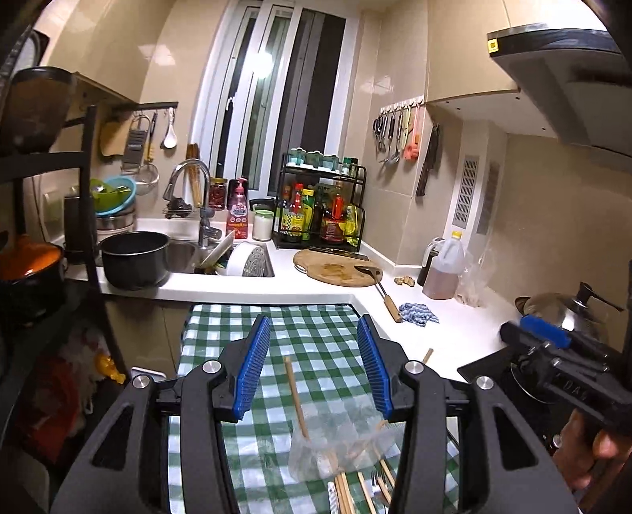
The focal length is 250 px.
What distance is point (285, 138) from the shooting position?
1.172m

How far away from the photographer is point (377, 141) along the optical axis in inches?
41.25

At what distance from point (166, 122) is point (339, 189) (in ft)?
3.013

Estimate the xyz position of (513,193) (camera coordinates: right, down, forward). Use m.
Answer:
(0.779, -0.252, 0.715)

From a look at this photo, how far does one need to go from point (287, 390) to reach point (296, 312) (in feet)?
0.961

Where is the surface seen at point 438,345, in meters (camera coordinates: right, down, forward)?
(0.312, 0.224, 0.543)

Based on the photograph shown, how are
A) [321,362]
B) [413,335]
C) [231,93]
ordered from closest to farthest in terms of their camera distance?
[321,362]
[413,335]
[231,93]

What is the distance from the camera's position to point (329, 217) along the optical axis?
1.129m

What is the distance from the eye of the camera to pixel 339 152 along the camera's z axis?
122.7 centimetres

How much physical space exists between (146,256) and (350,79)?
128.3 cm

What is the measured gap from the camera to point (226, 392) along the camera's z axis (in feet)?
0.216

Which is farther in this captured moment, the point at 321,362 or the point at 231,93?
the point at 231,93

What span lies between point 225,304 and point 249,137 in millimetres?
884

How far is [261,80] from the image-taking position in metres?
1.026

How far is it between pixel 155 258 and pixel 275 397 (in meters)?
0.451

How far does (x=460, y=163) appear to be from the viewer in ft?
2.718

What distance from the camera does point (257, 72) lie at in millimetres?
1004

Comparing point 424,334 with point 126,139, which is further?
point 126,139

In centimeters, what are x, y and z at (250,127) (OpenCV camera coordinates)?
(-33.6, -66.7, 111.2)

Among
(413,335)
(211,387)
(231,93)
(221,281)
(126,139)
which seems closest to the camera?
(211,387)

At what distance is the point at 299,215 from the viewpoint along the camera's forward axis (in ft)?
3.486

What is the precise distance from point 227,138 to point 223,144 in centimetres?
3.8

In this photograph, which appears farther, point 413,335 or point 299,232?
point 299,232
